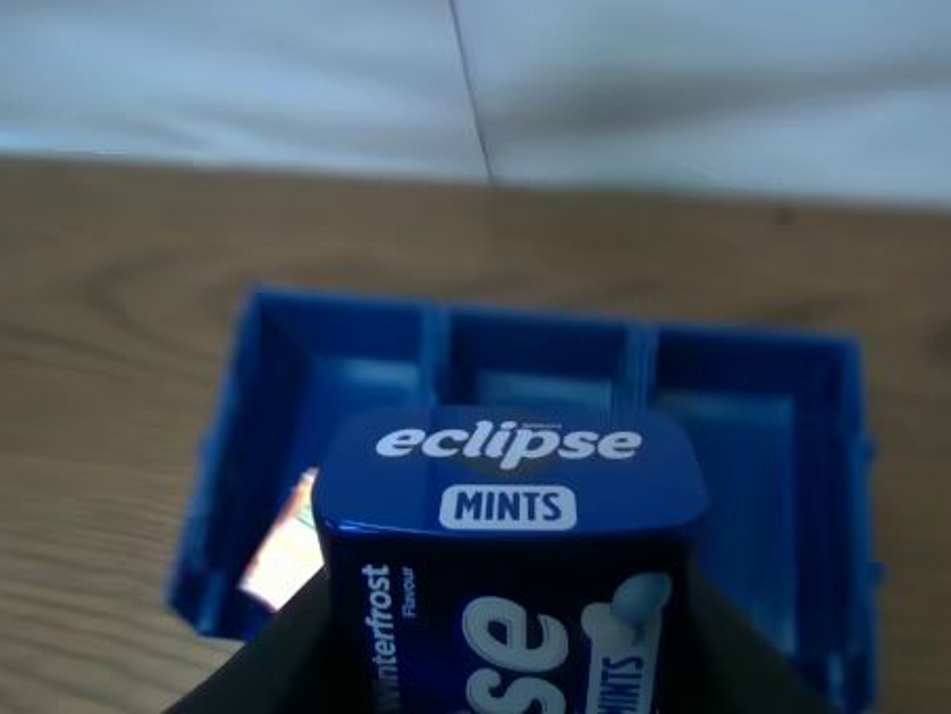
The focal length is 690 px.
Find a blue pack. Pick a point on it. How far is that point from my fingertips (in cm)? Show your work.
Where the fingertips would meet: pixel (528, 553), depth ≈ 9.9 cm
Blue pack: pixel (510, 517), depth ≈ 6.1 cm
Ahead = object depth - fingertip depth = 6.1 - 9.9 = -3.8 cm
Right of the fingertips ≈ -0.2 cm
Down from the fingertips ≈ -1.5 cm
Total distance = sqrt(ahead^2 + right^2 + down^2) = sqrt((-3.8)^2 + (-0.2)^2 + (-1.5)^2) = 4.1 cm
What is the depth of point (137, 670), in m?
0.360
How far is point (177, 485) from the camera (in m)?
0.396
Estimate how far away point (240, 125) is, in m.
0.421
